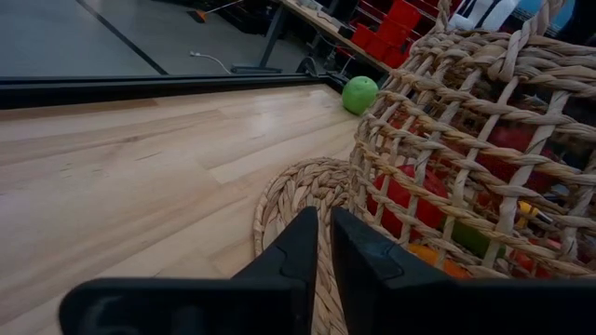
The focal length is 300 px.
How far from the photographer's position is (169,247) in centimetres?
22.7

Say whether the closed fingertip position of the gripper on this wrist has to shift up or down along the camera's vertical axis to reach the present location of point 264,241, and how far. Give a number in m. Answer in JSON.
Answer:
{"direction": "down", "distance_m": 0.045}

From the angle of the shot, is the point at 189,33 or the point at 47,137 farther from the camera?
the point at 189,33

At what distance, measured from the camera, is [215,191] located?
29.6cm

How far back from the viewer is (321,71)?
79.2 cm

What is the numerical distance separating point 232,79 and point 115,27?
2889mm

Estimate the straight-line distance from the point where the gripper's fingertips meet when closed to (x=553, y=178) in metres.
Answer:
0.13

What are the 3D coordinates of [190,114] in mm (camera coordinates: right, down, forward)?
(-139, -70, 381)

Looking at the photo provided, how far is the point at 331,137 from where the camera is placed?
20.94 inches

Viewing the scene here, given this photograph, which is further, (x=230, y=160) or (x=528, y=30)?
(x=230, y=160)

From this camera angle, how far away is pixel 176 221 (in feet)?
0.81

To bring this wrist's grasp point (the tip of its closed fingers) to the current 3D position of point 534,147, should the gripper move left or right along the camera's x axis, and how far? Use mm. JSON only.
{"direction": "right", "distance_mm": 110}

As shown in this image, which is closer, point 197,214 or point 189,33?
point 197,214

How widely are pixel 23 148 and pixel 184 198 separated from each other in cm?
12.6

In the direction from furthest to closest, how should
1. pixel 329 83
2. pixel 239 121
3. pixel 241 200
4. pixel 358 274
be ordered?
pixel 329 83
pixel 239 121
pixel 241 200
pixel 358 274

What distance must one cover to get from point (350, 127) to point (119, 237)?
47.6cm

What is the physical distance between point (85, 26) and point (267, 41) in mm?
1687

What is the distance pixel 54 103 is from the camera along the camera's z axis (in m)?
0.29

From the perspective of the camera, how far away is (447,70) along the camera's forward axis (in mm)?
206

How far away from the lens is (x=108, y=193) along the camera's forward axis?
0.24 m

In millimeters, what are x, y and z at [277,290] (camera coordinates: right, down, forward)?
(-3, 14, 35)

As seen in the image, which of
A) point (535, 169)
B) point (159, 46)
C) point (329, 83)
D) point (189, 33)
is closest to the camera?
point (535, 169)

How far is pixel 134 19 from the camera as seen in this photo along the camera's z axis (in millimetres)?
3016

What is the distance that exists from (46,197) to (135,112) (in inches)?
5.77

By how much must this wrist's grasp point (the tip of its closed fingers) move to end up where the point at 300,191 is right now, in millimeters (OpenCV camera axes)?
(-10, 5, 239)

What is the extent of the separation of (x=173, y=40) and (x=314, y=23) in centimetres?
148.7

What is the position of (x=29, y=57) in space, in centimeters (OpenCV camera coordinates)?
(-165.4, -69.0, 182.4)
